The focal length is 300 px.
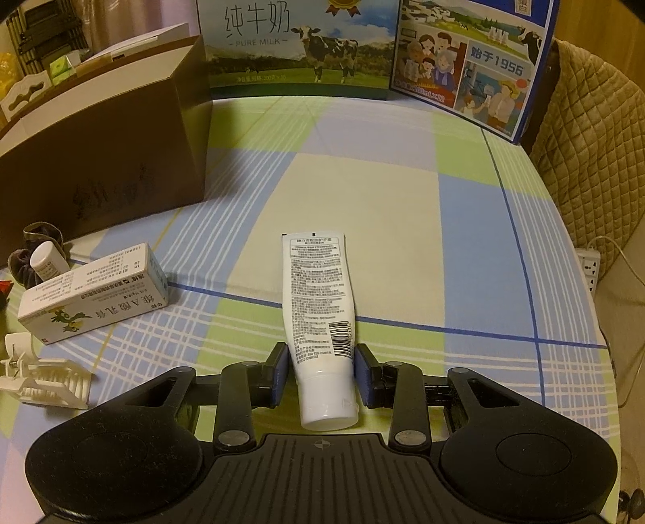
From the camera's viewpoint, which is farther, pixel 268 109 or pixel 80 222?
pixel 268 109

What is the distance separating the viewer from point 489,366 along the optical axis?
0.151 metres

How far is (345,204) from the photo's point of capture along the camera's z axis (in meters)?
0.226

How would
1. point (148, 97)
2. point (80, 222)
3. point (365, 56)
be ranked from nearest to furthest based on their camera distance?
point (148, 97) < point (80, 222) < point (365, 56)

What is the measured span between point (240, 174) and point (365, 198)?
11.1cm

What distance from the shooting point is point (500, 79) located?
262 millimetres

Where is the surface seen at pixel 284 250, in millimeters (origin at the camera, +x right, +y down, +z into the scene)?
(-23, -18, 188)

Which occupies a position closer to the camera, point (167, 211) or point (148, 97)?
point (148, 97)

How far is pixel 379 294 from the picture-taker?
0.180 metres

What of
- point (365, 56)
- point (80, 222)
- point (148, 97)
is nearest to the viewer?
point (148, 97)

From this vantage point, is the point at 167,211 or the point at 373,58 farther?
the point at 373,58

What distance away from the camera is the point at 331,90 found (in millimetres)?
350

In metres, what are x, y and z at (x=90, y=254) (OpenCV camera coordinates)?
(-0.192, -0.021, 0.198)

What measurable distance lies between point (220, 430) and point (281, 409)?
0.074m

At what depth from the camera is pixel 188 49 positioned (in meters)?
0.270

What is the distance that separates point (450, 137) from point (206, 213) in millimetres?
276

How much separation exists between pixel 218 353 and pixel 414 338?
10.9 centimetres

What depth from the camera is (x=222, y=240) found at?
0.670 feet

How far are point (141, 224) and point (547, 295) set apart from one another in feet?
1.061

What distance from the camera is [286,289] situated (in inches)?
6.37

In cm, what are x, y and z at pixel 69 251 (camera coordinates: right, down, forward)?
(-22.7, -2.5, 20.0)

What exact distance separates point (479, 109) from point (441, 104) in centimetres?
5.7

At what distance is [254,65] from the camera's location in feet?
1.055
